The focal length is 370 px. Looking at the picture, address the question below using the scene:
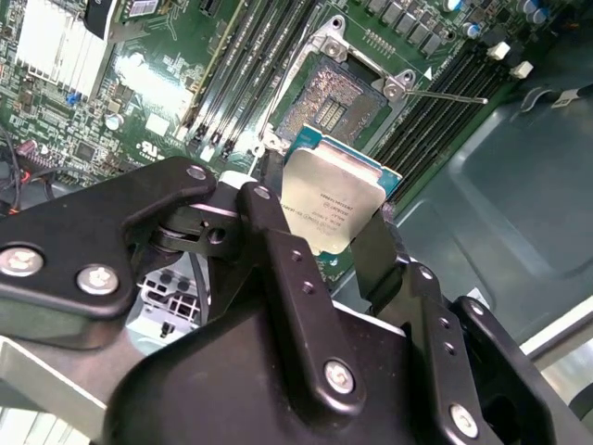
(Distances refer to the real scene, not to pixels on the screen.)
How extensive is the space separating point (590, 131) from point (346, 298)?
19.2cm

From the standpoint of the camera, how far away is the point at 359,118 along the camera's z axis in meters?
0.244

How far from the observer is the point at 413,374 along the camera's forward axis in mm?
81

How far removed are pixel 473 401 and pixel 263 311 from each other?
4.6cm

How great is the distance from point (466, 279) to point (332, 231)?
3.74 inches

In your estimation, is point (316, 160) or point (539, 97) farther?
point (539, 97)

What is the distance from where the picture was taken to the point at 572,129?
0.619 feet

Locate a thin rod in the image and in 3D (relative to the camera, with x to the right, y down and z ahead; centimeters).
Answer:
[445, 95], at (9.5, -7.9, 23.1)

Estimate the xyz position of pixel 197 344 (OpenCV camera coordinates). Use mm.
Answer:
(-17, 21, 62)

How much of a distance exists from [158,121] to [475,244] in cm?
21.4

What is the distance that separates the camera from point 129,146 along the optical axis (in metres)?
0.255

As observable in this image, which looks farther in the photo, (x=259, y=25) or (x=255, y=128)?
(x=255, y=128)

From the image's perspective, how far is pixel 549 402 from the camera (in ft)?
0.278

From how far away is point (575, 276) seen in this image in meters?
0.149

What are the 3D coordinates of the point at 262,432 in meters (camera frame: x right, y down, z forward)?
(-0.005, 0.032, 0.054)

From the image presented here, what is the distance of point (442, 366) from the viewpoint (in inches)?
3.05

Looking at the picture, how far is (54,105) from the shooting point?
239mm

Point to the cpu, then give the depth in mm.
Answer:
(334, 199), 145 mm

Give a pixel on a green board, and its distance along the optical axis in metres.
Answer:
[167, 102], 0.239 metres

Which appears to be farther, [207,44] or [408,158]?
[408,158]
